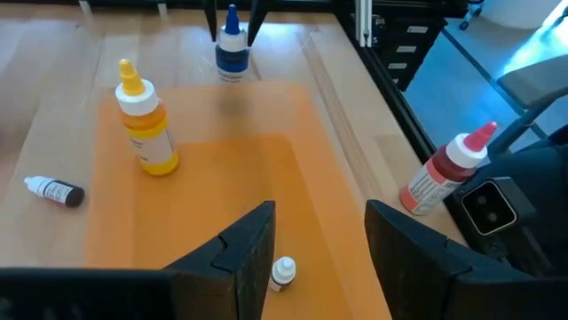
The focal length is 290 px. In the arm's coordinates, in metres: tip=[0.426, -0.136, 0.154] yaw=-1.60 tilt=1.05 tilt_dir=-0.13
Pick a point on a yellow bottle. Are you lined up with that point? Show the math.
Yellow bottle: at (145, 124)
Where the gripper would land if it went straight down: (267, 311)
Offset right in the image: about -0.109 m
Offset up in the image: about 0.112 m
Image right, in the arm's axes = (cos(yaw), sin(yaw)) = (cos(-1.60), sin(-1.60)) = (-0.029, -1.000)
Image up, in the arm's axes = (-sin(yaw), cos(yaw)) = (1.000, -0.029)
Move = offset right * image right + offset up * image up = -0.109 * (-0.029, -1.000) + 0.112 * (1.000, -0.029) = (0.115, 0.106) m
Target = tip + move = (0.426, -0.136) + (0.115, 0.106) = (0.541, -0.030) m
Distance to move = sqrt(0.115^2 + 0.106^2) = 0.156 m
Lined up (within 0.02 m)? 0.156 >= 0.02, so no
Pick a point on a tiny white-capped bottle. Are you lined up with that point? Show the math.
Tiny white-capped bottle: at (282, 271)
Where the gripper would land if it went straight down: (267, 311)
Offset right in the image: about 0.006 m
Offset up in the image: about 0.017 m
Image right, in the arm's axes = (cos(yaw), sin(yaw)) = (cos(-1.60), sin(-1.60)) = (-0.029, -1.000)
Image up, in the arm's axes = (-sin(yaw), cos(yaw)) = (1.000, -0.029)
Move = offset right * image right + offset up * image up = 0.006 * (-0.029, -1.000) + 0.017 * (1.000, -0.029) = (0.017, -0.006) m
Target = tip + move = (0.426, -0.136) + (0.017, -0.006) = (0.443, -0.142) m
Distance to move = sqrt(0.017^2 + (-0.006)^2) = 0.018 m
Lined up (within 0.02 m)? 0.018 < 0.02, so yes
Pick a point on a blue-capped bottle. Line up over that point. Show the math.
Blue-capped bottle: at (231, 55)
Where the gripper would land if it went straight down: (267, 311)
Offset right in the image: about -0.055 m
Offset up in the image: about 0.214 m
Image right, in the arm's axes = (cos(yaw), sin(yaw)) = (cos(-1.60), sin(-1.60)) = (-0.029, -1.000)
Image up, in the arm's axes = (-sin(yaw), cos(yaw)) = (1.000, -0.029)
Move = offset right * image right + offset up * image up = -0.055 * (-0.029, -1.000) + 0.214 * (1.000, -0.029) = (0.216, 0.049) m
Target = tip + move = (0.426, -0.136) + (0.216, 0.049) = (0.642, -0.087) m
Distance to move = sqrt(0.216^2 + 0.049^2) = 0.221 m
Lined up already (within 0.02 m)? 0.221 >= 0.02, so no
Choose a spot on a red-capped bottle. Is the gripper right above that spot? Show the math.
Red-capped bottle: at (444, 173)
Where the gripper would land if it went straight down: (267, 311)
Offset right in the image: about 0.144 m
Offset up in the image: about 0.098 m
Image right, in the arm's axes = (cos(yaw), sin(yaw)) = (cos(-1.60), sin(-1.60)) = (-0.029, -1.000)
Image up, in the arm's axes = (-sin(yaw), cos(yaw)) = (1.000, -0.029)
Move = offset right * image right + offset up * image up = 0.144 * (-0.029, -1.000) + 0.098 * (1.000, -0.029) = (0.094, -0.147) m
Target = tip + move = (0.426, -0.136) + (0.094, -0.147) = (0.520, -0.283) m
Distance to move = sqrt(0.094^2 + (-0.147)^2) = 0.174 m
Lined up (within 0.02 m)? 0.174 >= 0.02, so no
